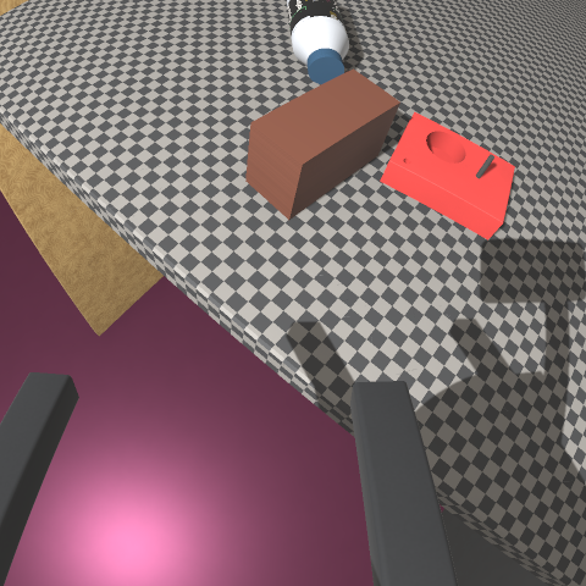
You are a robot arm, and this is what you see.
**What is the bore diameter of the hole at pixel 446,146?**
1.3 in.

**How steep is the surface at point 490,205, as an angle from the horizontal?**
1°.

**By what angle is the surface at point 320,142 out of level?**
1°.

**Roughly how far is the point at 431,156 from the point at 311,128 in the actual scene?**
4.1 in.

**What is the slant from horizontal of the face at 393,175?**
90°.

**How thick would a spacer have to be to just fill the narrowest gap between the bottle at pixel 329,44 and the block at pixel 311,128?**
1.5 in.

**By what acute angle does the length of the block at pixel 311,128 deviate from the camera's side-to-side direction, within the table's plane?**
45°.

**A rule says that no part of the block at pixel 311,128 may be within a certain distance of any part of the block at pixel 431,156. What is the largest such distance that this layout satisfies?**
0.4 in.

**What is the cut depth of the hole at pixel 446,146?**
0.7 in.

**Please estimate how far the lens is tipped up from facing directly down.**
27°.

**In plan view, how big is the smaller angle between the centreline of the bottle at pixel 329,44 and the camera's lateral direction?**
87°.

